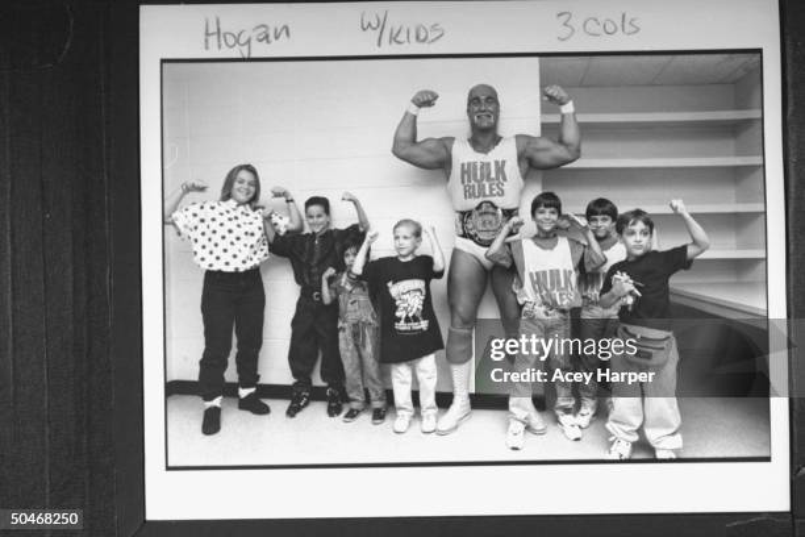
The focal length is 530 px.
Query: Work out how far the white wrestling boot located at (458, 399) is from the camera's viewpoint.
Result: 9.7ft
Query: Quick one: depth of the child in white graphic t-shirt located at (545, 306)?
Result: 9.6ft
Query: Not the pixel distance, the real one: how far is the white wrestling boot located at (458, 399) from the wooden shelving unit located at (687, 175)?
Result: 5.7ft
